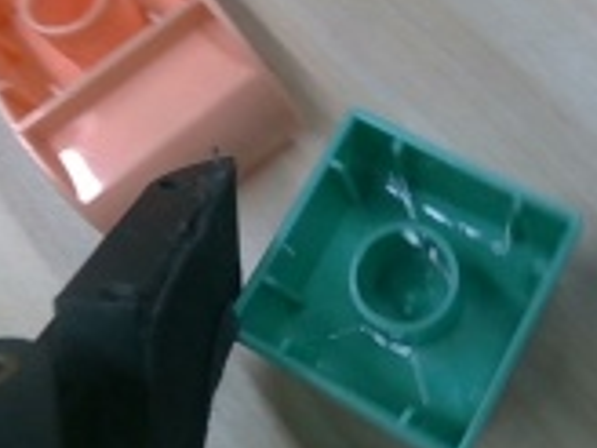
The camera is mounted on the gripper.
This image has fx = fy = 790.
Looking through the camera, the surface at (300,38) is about 0.13 m away.
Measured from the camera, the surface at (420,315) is 0.11 m away.
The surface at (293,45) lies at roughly 0.13 m from the camera.
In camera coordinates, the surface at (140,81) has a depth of 0.11 m.
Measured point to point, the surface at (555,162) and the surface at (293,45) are 0.05 m apart.
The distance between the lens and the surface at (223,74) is 0.11 m.
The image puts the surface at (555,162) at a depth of 0.11 m.
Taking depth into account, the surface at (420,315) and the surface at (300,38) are 0.05 m apart.
